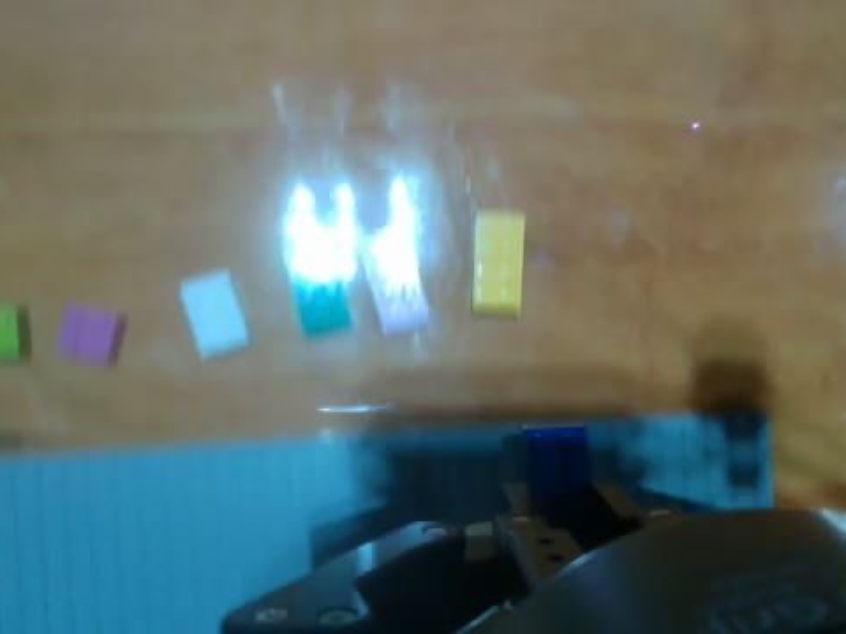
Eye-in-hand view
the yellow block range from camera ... 26.3 centimetres
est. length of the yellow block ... 3.5 centimetres
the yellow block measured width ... 1.6 centimetres
